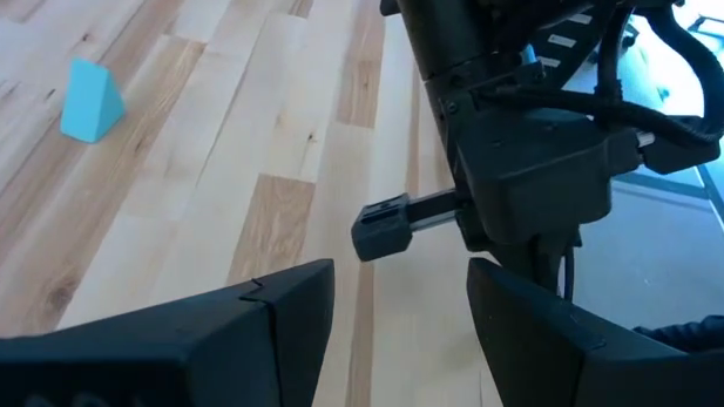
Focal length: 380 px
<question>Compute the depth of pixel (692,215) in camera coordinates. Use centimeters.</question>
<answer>152.2 centimeters</answer>
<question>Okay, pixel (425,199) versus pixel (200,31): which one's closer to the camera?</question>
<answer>pixel (425,199)</answer>
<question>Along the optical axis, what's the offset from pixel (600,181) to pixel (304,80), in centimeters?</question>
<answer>24.5 centimeters</answer>
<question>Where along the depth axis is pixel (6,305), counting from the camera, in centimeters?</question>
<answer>22.6 centimeters</answer>
